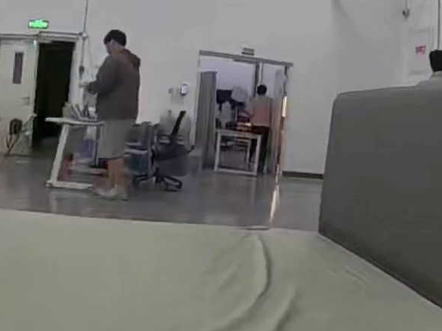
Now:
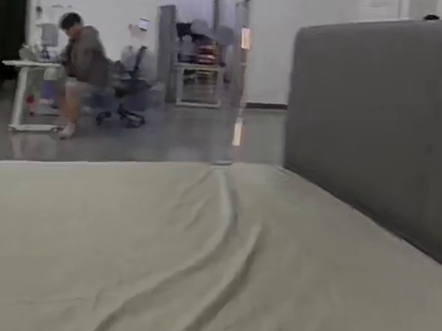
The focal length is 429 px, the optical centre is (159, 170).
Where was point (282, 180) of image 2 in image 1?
[318, 247]
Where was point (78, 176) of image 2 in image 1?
[113, 232]
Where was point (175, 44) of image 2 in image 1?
[214, 111]
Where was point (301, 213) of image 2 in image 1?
[336, 278]
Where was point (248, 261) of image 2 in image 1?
[280, 324]
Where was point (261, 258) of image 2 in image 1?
[294, 321]
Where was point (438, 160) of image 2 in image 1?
out of view
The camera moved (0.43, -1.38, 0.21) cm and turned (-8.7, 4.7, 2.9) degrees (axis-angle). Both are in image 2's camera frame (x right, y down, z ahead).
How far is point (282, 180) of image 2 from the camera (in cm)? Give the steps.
In image 1: (318, 247)
Lens distortion: too large to triangulate
Depth by eye ≈ 134.8 cm
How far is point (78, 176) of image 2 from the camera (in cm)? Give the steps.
In image 1: (113, 232)
Lens distortion: small
With the camera's turn undone = (113, 232) rotated by (8.7, -4.7, -2.9) degrees = (79, 170)
Parallax in y = 170 − 176 = -6 px, too small to triangulate
Depth by eye ≈ 126.9 cm
